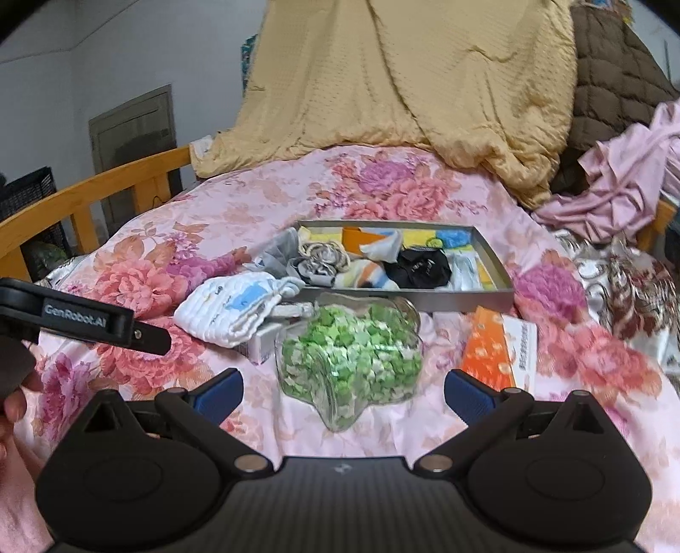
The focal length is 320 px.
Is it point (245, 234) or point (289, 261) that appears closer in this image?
point (289, 261)

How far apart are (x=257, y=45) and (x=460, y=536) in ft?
4.88

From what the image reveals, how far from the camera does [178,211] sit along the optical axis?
50.6cm

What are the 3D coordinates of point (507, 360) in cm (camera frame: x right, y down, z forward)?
(15.9, 6.2, 27.4)

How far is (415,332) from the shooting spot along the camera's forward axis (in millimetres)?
343

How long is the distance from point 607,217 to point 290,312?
578 millimetres

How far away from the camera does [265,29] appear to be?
94.9 cm

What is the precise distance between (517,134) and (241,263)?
0.74 meters

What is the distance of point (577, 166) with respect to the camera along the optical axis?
0.61 meters

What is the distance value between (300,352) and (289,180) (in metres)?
0.58

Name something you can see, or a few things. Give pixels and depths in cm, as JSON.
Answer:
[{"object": "grey tray", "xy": [488, 251], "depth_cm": 49.2}, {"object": "black sock", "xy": [420, 266], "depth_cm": 42.5}, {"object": "small white box", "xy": [265, 346], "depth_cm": 33.3}, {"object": "orange-and-white striped sock", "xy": [361, 272], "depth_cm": 40.8}, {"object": "wooden bed rail", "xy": [98, 192], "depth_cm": 50.1}]

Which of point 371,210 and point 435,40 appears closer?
point 371,210

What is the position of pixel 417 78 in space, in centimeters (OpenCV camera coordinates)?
(23.4, -68.9, 80.5)

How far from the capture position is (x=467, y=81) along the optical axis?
0.79m

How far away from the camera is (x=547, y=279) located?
0.41m

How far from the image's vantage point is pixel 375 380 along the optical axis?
282mm

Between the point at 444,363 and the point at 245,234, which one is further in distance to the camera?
the point at 245,234

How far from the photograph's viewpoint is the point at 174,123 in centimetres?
136.1
